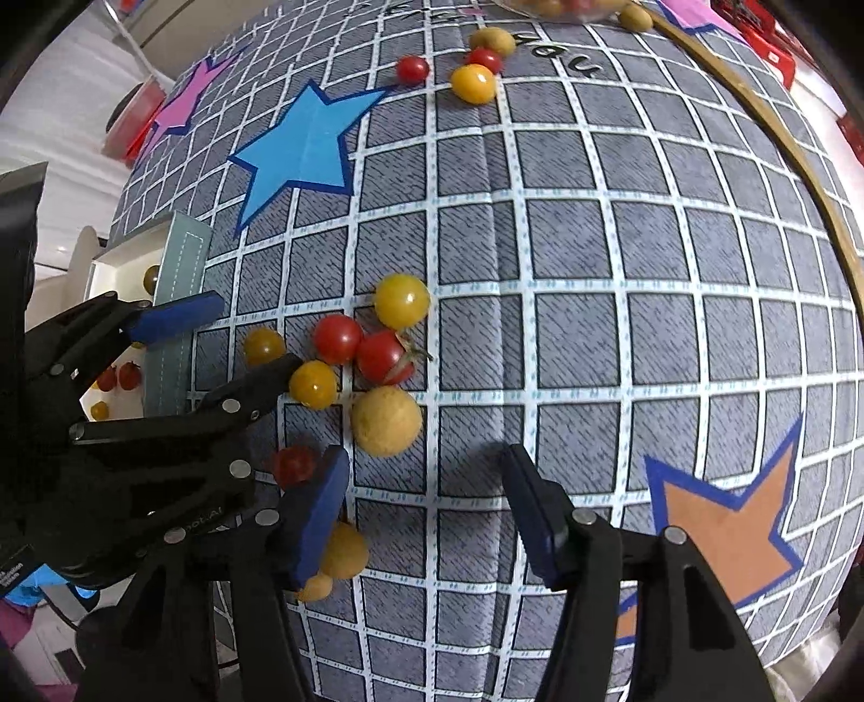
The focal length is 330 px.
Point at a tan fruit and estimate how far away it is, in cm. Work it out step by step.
Location: (385, 418)
Edge pixels: (354, 439), (416, 403)
Size in the image = sqrt((416 - 354)^2 + (439 - 403)^2) = 72 px
Physical size: about 2.6 cm
Distance from the camera = focal length * physical size / size in the image = 330 * 2.6 / 72 = 11.9 cm
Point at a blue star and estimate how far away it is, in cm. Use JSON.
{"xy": [301, 152], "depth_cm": 16.2}
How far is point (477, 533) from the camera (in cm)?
12.4
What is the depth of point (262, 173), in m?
0.17
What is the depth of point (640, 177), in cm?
11.0
